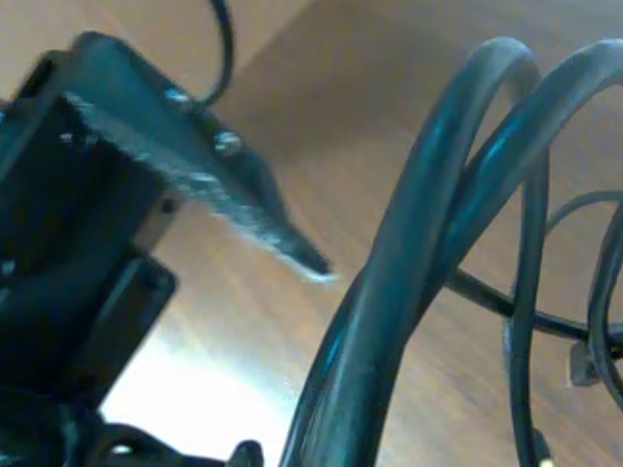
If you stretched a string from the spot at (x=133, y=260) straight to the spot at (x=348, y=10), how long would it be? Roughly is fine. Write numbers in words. thirty-one inches
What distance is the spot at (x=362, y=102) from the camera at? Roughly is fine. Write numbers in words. thirty inches
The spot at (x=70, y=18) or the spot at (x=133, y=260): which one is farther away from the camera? the spot at (x=70, y=18)
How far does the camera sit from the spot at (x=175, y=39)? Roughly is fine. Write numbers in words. thirty-six inches
